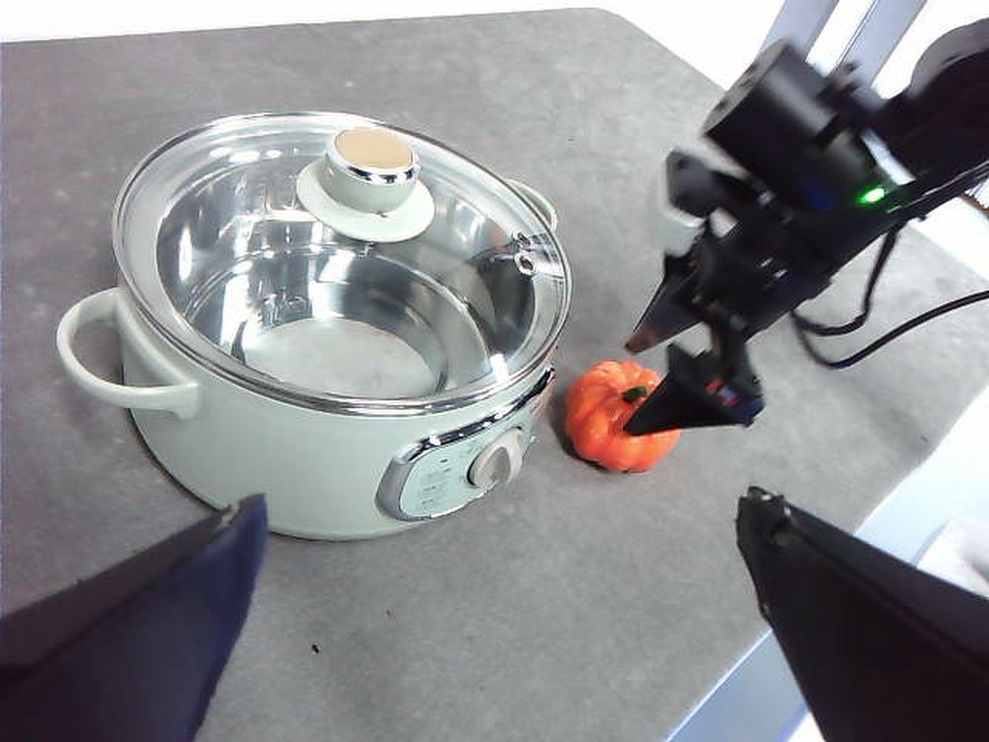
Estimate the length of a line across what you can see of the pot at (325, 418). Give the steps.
Actual size ≈ 23.9 cm
Edge pixels: (112, 225), (536, 421)
Size in the image = √((536 − 112)² + (421 − 225)²) = 467 px
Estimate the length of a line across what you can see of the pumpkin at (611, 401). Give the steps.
Actual size ≈ 8.1 cm
Edge pixels: (598, 363), (635, 471)
Size in the image = √((635 − 598)² + (471 − 363)²) = 114 px
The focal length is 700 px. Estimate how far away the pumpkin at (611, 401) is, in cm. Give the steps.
Depth = focal length × actual size / size in the image = 700 × 8.1 / 114 = 49.7 cm
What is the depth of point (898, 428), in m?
0.625
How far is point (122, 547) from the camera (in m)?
0.393
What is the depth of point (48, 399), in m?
0.441
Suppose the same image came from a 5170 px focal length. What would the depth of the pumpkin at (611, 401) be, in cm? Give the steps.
Depth = focal length × actual size / size in the image = 5170 × 8.1 / 114 = 367.3 cm
